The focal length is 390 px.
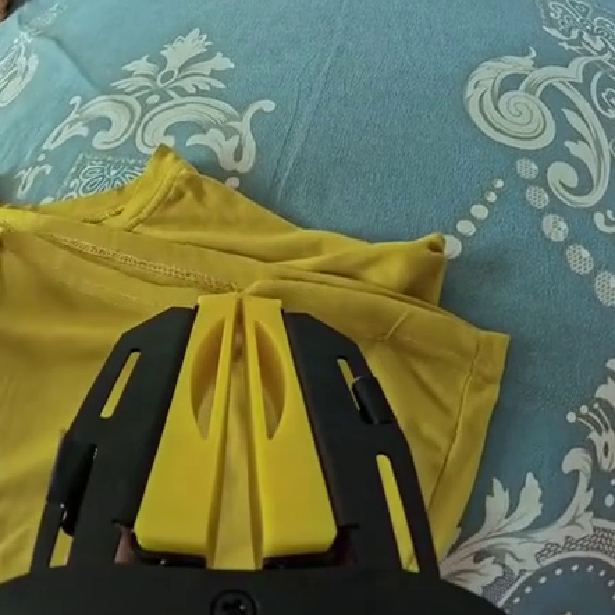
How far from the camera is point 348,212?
28.6 cm

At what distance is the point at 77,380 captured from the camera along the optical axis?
0.264 metres

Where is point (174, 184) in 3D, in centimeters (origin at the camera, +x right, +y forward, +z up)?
(-10.4, 28.9, 10.0)

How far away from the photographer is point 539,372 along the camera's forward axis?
0.224 m

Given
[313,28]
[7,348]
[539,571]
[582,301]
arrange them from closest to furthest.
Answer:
[539,571] → [582,301] → [7,348] → [313,28]

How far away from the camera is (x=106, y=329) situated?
0.896 feet

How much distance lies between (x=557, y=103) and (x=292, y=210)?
0.263 metres

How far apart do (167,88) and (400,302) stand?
0.346 m

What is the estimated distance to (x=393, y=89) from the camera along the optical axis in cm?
31.6

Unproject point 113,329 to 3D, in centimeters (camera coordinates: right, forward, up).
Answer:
(-14.8, 27.2, -1.7)

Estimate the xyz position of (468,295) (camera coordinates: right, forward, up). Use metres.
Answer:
(0.106, 0.249, 0.008)

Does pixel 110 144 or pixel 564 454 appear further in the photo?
pixel 110 144

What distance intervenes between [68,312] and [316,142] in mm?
253

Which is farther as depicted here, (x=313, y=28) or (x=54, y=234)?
(x=313, y=28)

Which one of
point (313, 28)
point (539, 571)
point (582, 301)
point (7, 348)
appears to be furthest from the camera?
point (313, 28)

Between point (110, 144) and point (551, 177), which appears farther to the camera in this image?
point (110, 144)

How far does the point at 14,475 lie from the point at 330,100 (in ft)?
1.392

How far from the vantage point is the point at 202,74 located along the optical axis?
0.366 meters

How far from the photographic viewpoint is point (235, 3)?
40.2 cm

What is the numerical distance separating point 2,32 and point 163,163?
826 millimetres

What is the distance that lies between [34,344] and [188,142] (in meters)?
0.234

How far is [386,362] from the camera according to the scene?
0.727ft

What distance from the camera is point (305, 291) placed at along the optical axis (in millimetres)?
238
